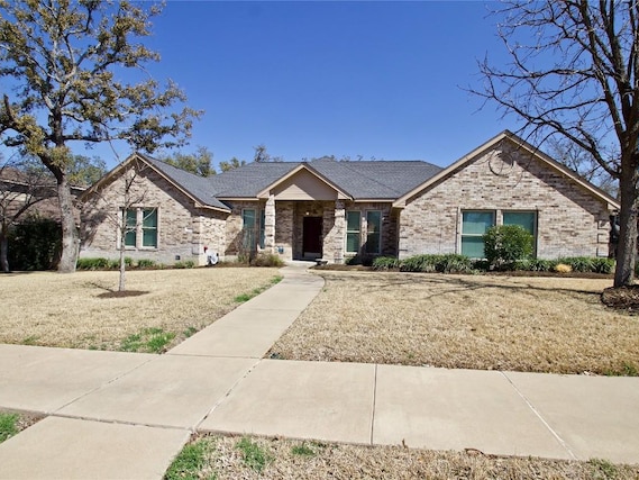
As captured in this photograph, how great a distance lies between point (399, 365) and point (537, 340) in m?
2.45

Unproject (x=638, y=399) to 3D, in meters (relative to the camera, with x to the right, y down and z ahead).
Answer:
(3.27, 1.63, 3.60)

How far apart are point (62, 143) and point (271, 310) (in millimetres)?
15504

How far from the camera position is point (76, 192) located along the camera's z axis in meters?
24.4

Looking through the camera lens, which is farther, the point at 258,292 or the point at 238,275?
the point at 238,275

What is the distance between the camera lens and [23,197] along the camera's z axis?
21.3 m

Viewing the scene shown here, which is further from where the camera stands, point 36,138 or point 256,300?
point 36,138

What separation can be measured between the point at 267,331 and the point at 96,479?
3702 mm

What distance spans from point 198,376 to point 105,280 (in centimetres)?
1037

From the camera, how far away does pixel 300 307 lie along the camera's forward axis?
25.9 ft

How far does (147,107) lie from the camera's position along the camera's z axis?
1798 centimetres

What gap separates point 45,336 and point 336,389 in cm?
487

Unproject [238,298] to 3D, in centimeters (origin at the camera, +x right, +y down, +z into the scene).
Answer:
(-193, 141, 880)

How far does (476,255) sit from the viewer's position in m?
15.7

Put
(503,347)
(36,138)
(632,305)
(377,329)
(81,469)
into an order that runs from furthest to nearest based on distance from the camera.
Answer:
(36,138) > (632,305) > (377,329) > (503,347) > (81,469)

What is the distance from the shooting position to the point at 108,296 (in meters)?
9.31

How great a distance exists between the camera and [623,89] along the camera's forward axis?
9.05m

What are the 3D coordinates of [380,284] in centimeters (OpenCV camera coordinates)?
(184, 136, 1088)

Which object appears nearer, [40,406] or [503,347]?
[40,406]

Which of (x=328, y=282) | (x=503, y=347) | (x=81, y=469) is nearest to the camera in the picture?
(x=81, y=469)

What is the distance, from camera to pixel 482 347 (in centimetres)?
507

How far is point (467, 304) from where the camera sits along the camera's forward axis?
7992 mm

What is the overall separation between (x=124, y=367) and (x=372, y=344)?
3.26 meters
